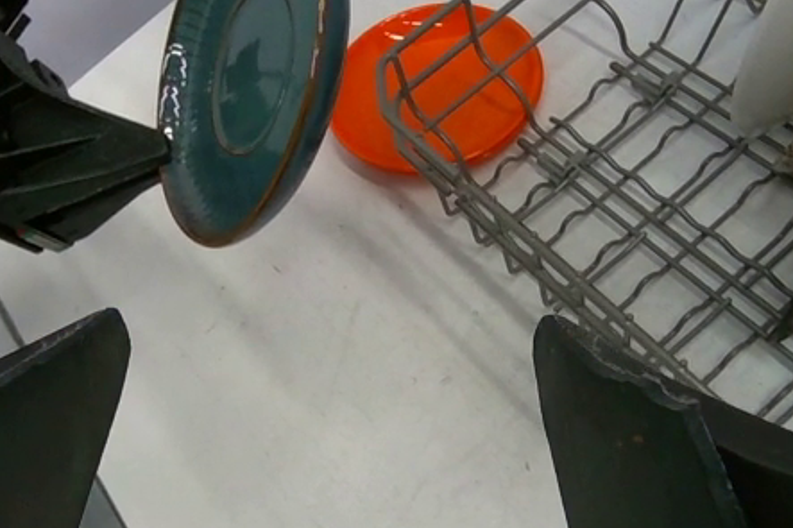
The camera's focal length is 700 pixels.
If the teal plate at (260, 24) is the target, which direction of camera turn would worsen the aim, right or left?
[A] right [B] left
[A] right
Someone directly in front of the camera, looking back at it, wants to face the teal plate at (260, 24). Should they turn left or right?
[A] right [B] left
[A] right
